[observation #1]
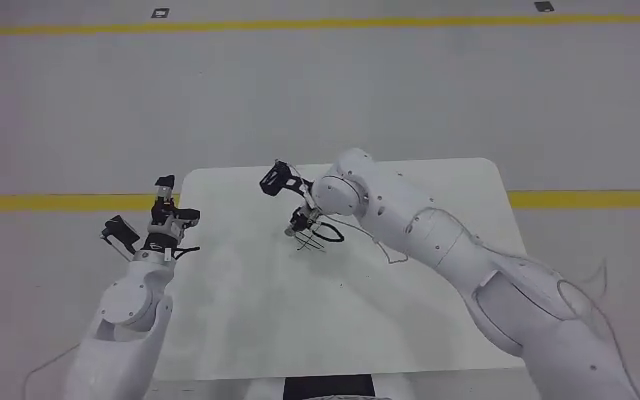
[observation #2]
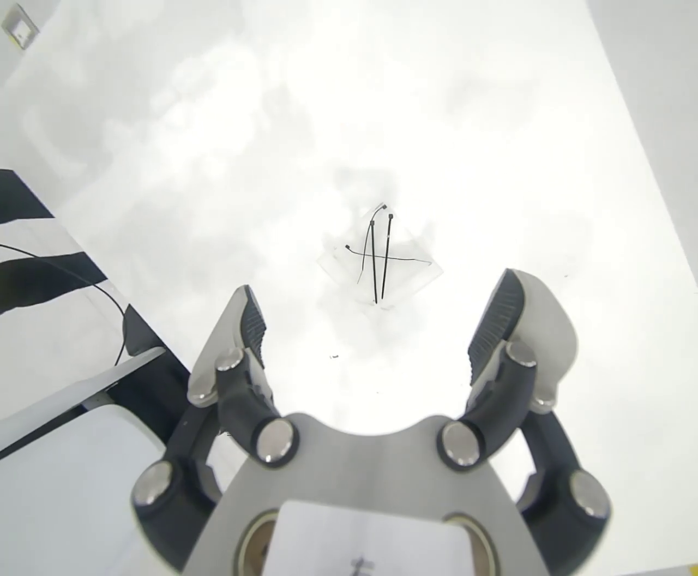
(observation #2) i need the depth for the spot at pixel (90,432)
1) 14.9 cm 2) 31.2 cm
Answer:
2)
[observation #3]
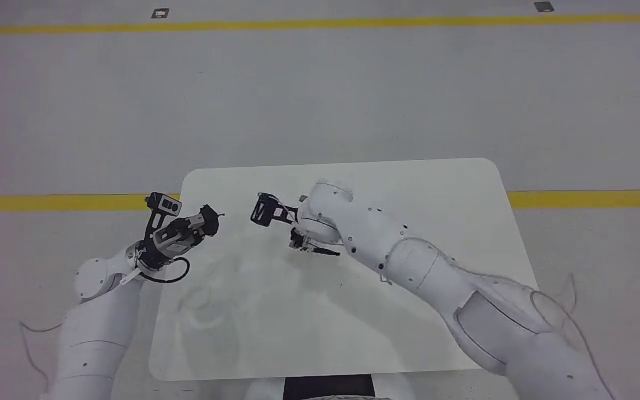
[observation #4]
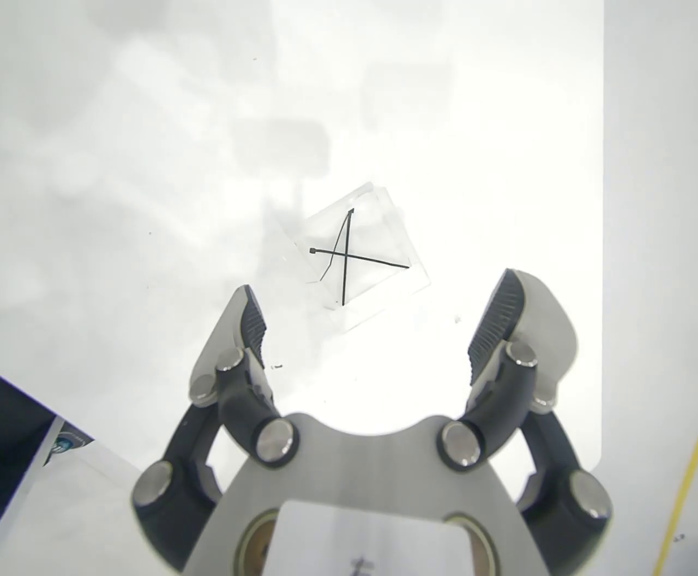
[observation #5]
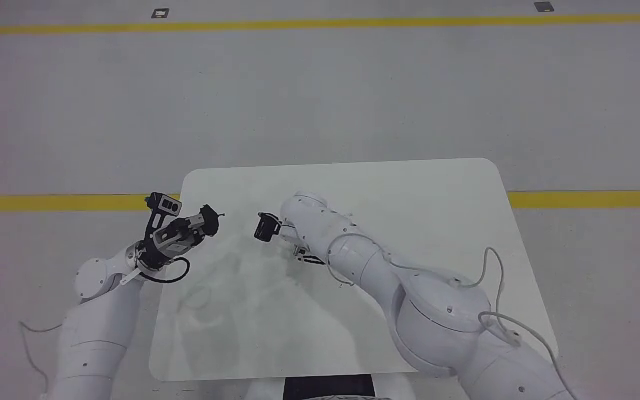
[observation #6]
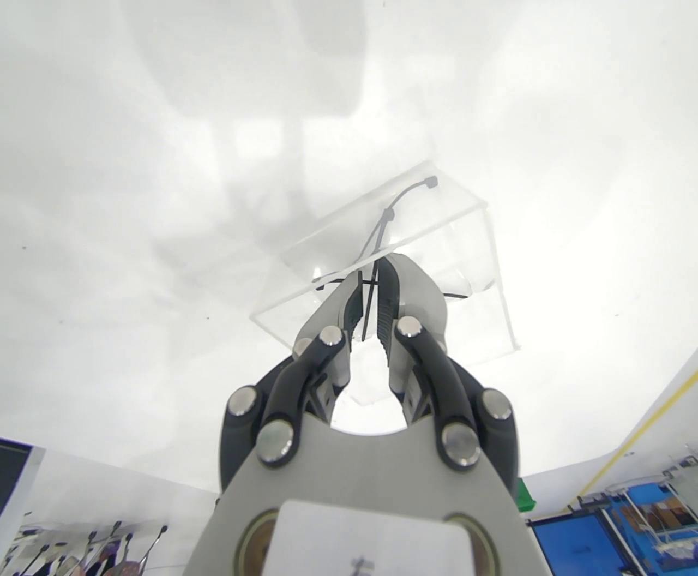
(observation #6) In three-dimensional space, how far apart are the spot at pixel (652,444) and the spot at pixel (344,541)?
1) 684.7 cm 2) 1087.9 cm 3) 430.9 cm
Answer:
3)
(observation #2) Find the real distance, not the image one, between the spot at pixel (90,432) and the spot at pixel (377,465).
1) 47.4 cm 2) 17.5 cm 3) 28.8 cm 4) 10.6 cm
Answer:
1)
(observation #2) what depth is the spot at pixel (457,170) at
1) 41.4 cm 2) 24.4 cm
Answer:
2)
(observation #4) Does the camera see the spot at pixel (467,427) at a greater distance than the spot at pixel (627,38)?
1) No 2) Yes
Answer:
1)
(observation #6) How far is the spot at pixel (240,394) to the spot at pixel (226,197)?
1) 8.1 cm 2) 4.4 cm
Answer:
1)
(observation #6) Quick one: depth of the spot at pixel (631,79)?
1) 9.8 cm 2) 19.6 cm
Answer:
1)
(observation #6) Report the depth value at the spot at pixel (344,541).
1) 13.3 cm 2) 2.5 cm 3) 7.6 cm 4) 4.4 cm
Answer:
4)
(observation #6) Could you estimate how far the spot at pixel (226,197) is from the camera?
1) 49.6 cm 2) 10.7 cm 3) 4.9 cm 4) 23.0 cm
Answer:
2)
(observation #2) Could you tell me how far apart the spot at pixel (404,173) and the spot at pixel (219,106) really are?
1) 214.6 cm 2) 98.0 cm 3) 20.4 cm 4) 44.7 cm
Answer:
3)
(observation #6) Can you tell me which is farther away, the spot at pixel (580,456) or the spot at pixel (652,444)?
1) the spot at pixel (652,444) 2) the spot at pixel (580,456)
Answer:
1)
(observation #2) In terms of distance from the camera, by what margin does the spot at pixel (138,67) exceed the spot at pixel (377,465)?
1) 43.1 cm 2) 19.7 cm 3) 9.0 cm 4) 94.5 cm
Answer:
2)
